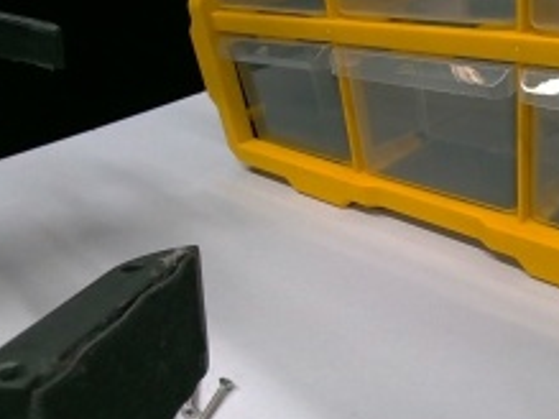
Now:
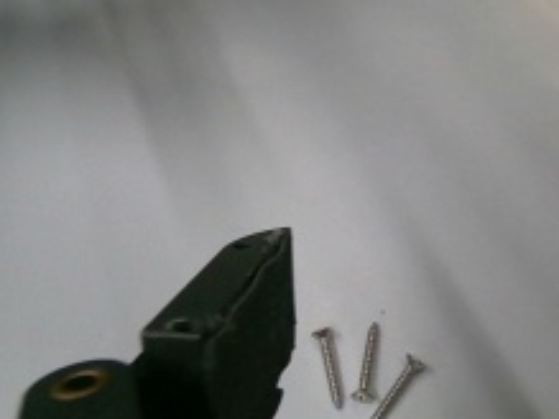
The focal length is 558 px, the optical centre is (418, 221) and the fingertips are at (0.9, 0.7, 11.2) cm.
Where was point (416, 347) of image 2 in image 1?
[227, 378]
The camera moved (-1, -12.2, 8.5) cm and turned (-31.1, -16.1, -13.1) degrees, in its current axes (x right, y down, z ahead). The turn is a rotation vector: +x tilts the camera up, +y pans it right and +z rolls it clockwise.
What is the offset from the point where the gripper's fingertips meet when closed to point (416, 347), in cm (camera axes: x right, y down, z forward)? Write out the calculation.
Match in image 1: (227, 378)
Lens distortion: small
With the camera's turn undone = (227, 378) rotated by (31.1, 16.1, 13.1) degrees = (397, 40)
Parallax in y = 40 - 347 = -307 px
Pixels from centre = 40 - 221 = -181 px
Depth = (focal length * move down - pixels from centre * move ahead) / parallax = (558 * (-12.2) - (-181) * 8.5) / (-307) = (-6807.6 - (-1538.5)) / (-307) = -5269.1 / (-307) = 17.2 cm
Right of the camera = (x - centre x) * depth / focal length = (416 - 418) * 17.2 / 558 = -0.1 cm
Down from the camera = (y - centre y) * depth / focal length = (347 - 221) * 17.2 / 558 = 3.9 cm
Offset = (right, down, depth) - fingertips = (-0.1, 3.9, 17.2) - (0.9, 0.7, 11.2) = (-1.0, 3.2, 6.0) cm
Would closing now pinch that exact spot? no
